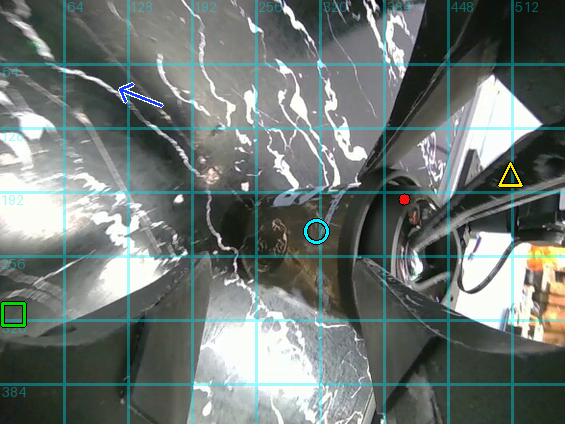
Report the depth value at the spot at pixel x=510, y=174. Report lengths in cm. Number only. 12.7
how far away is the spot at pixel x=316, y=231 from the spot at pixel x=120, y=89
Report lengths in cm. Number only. 11.6
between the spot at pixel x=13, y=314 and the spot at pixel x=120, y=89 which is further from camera spot at pixel x=120, y=89
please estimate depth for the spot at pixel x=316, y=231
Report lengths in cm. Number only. 18.4
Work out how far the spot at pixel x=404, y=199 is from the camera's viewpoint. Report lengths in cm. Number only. 17.0
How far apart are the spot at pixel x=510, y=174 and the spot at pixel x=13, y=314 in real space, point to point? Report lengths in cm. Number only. 19.6
